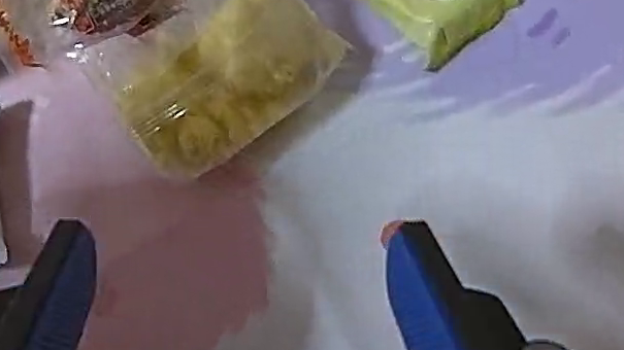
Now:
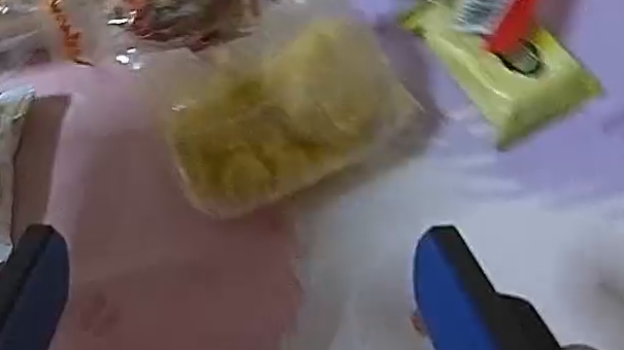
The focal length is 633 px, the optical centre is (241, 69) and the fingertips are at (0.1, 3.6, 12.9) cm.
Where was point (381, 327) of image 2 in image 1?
[353, 255]
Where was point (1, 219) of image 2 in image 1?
out of view
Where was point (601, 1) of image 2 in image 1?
out of view
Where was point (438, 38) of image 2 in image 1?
out of view
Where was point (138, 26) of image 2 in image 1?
[80, 23]
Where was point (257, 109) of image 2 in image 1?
[197, 76]
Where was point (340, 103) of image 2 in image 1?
[273, 56]
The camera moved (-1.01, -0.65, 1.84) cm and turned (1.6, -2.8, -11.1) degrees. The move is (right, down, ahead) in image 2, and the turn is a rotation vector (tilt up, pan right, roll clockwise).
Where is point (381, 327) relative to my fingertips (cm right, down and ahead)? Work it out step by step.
In image 1: (353, 255)
Lens distortion: too large to triangulate
Depth ≈ 19.6 cm
Right of the camera ≈ 4.7 cm
Down from the camera ≈ 8.7 cm
From the fingertips = (right, down, depth) − fingertips = (4.7, 8.7, 19.6) − (0.1, 3.6, 12.9) = (4.6, 5.1, 6.7) cm
Is that point where the fingertips would close? no
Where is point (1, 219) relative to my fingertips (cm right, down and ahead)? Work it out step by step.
In image 1: out of view, so can't triangulate
Depth ≈ 23.2 cm
Right of the camera ≈ -9.5 cm
Down from the camera ≈ 5.9 cm
From the fingertips = (right, down, depth) − fingertips = (-9.5, 5.9, 23.2) − (0.1, 3.6, 12.9) = (-9.6, 2.3, 10.3) cm
Is that point where the fingertips would close? no
